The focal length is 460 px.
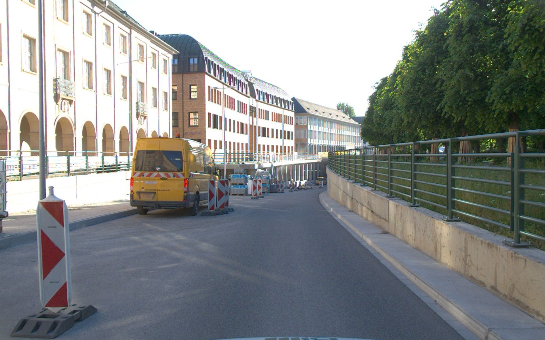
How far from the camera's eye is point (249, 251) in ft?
28.4

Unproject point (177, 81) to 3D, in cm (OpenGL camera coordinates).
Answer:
(-1453, 1190, -6675)

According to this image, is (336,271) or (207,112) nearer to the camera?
(336,271)

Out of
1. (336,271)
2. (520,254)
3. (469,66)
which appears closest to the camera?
(520,254)

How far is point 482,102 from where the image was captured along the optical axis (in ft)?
65.8

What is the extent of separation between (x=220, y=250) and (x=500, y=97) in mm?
11939

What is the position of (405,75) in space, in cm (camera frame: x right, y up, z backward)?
(923, 630, -3286)

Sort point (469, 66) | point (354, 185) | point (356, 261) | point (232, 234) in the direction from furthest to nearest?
point (469, 66)
point (354, 185)
point (232, 234)
point (356, 261)

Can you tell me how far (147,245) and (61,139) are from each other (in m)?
31.6

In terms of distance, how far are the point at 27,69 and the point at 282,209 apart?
19.8 metres

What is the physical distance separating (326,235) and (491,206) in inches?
216

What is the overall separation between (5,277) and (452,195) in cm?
696

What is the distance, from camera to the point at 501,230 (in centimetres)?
564

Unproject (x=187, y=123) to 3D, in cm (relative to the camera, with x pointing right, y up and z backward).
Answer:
(-1297, 609, -6670)

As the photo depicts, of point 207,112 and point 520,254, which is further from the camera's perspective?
point 207,112

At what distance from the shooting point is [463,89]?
19327 millimetres

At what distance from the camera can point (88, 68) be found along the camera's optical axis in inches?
1425

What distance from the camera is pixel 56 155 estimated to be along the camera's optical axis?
30.9 meters

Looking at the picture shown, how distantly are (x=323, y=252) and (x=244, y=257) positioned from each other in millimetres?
1482

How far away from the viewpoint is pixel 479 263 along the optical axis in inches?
229

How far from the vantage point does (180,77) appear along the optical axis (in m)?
66.8

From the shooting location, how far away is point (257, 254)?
8.34 m

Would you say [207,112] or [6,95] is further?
[207,112]
